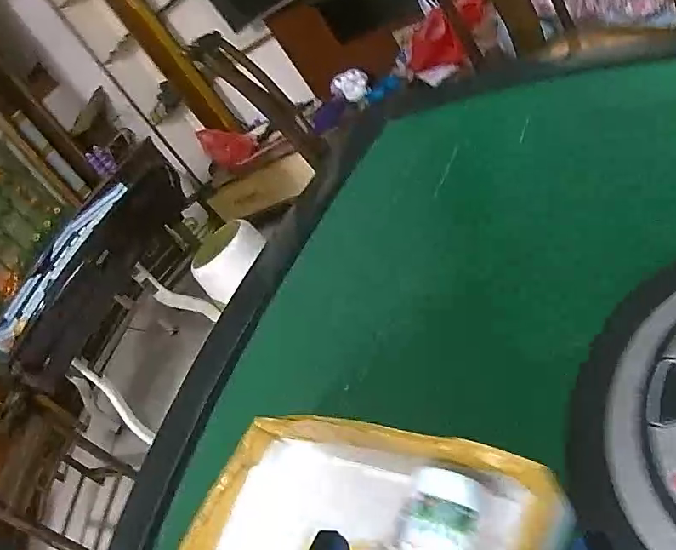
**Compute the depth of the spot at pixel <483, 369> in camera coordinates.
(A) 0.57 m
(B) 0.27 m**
(B) 0.27 m

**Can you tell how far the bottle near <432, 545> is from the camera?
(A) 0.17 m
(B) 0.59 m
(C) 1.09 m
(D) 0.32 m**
(A) 0.17 m

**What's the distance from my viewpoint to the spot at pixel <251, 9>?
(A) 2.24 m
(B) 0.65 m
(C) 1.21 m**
(A) 2.24 m

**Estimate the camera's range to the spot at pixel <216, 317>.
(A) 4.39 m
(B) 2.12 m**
(B) 2.12 m

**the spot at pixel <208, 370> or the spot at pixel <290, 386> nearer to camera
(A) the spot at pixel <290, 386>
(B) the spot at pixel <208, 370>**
(A) the spot at pixel <290, 386>

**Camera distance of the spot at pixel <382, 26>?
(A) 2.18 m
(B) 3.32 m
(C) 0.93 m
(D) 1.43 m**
(A) 2.18 m

